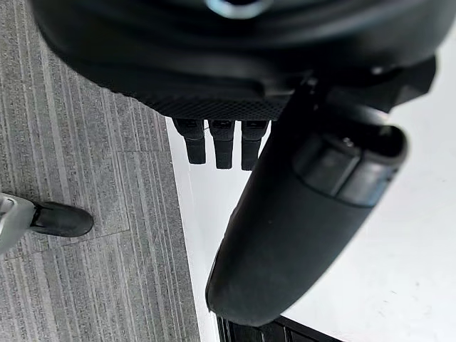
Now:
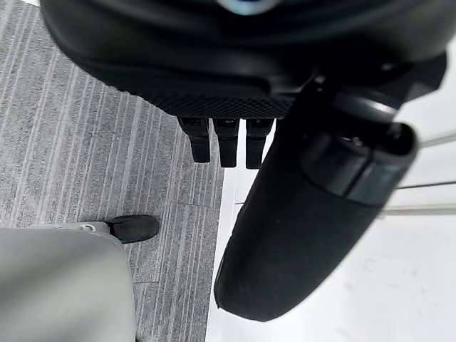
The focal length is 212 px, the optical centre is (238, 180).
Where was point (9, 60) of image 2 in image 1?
out of view
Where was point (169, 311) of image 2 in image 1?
[148, 251]
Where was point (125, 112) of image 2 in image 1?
[28, 56]
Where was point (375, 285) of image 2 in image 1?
hidden
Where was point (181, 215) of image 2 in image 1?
[132, 163]
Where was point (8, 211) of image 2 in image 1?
out of view
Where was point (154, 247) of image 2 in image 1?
[114, 199]
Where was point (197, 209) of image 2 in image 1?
[147, 154]
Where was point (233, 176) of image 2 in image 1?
hidden
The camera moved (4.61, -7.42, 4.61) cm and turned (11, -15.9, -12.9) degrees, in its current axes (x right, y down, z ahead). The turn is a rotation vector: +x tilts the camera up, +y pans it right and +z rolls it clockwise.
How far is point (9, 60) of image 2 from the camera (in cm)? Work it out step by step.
In image 1: out of view, so can't triangulate
Depth by eye ≈ 47.4 cm
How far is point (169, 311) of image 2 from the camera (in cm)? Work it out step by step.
In image 1: (148, 251)
Lens distortion: small
With the camera's turn undone = (148, 251) rotated by (-11, 15.9, 12.9) degrees = (190, 275)
Parallax in y = 275 - 311 = -36 px
Pixels from centre = 275 - 180 = 95 px
Depth = (focal length × move down - pixels from centre × move ahead) / parallax = (212 × (-7.42) - 95 × 4.61) / (-36) = (-1573.04 - 437.95) / (-36) = -2010.99 / (-36) = 55.9 cm
